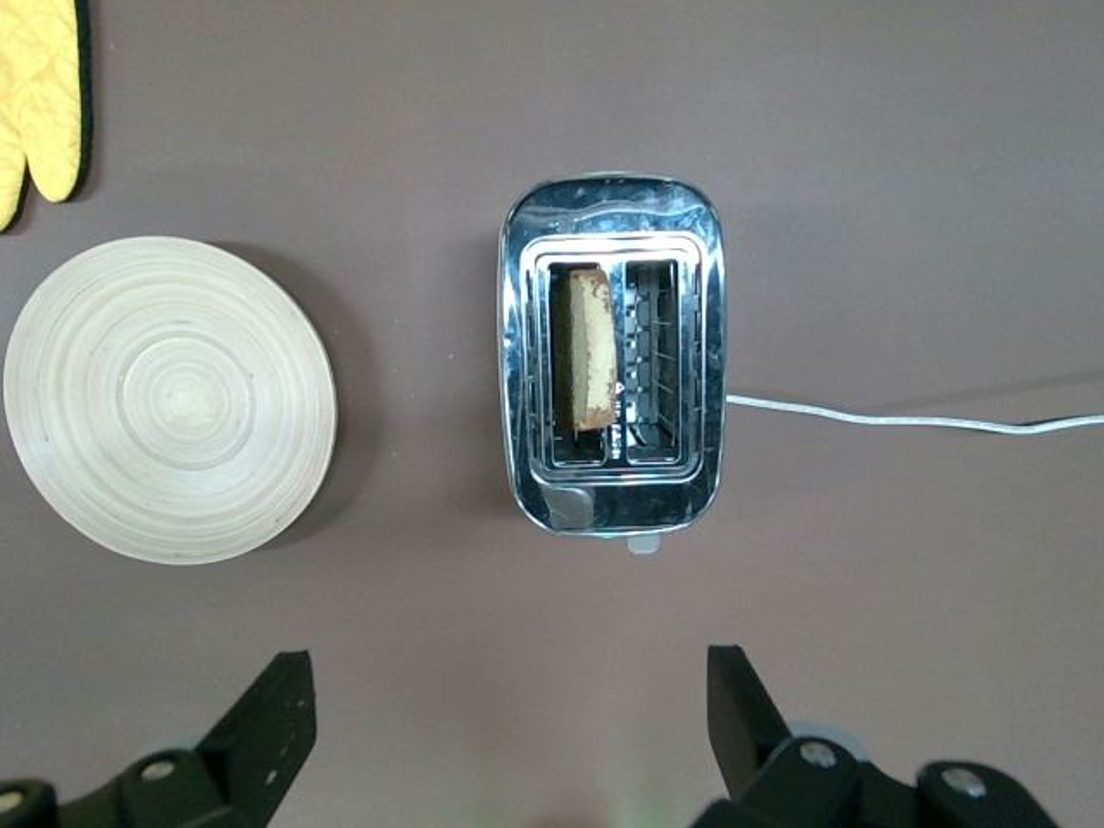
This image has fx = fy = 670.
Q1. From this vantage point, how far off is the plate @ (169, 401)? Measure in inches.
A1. ~24.8 in

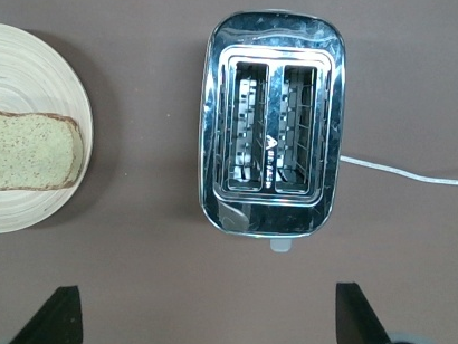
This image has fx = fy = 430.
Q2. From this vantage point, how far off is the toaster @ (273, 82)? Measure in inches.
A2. ~18.6 in

